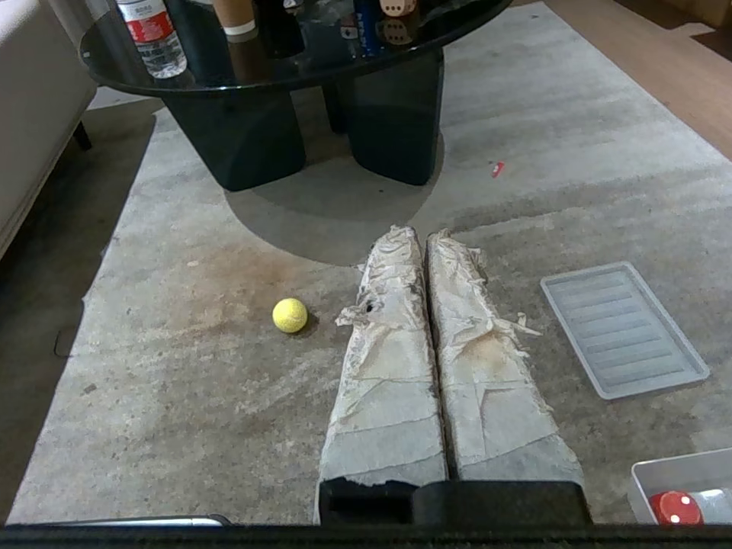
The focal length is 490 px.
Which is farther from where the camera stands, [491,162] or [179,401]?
[491,162]

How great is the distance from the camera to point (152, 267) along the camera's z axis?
117.6 centimetres

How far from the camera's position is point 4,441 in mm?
902

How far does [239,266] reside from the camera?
1129mm

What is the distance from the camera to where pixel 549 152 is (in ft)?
4.143

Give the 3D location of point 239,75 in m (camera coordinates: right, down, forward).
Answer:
(-0.206, -0.325, 0.804)

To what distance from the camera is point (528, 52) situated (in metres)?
1.673

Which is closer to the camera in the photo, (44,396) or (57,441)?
(57,441)

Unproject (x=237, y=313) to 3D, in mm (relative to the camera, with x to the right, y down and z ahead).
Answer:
(-268, 80, 1031)

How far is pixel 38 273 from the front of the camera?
122.3cm

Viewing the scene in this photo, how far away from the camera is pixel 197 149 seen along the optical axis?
1.223 metres

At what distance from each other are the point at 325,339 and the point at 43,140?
92.4 centimetres

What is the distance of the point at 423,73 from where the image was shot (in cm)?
99.1

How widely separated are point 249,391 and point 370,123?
0.679 metres

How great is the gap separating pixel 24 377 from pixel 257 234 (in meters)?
0.558

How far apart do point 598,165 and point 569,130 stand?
18.2 centimetres

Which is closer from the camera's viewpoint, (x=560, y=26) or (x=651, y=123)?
(x=651, y=123)

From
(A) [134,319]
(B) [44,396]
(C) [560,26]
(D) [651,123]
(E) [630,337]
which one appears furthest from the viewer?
(C) [560,26]

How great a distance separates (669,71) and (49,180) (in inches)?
76.39

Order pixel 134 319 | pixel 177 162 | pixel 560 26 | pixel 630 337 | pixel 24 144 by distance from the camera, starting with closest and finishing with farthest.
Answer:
pixel 630 337
pixel 134 319
pixel 24 144
pixel 177 162
pixel 560 26

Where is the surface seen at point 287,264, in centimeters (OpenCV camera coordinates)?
(-17.8, -2.3, 110.9)

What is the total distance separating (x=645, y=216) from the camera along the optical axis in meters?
1.050

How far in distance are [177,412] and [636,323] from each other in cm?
83.8
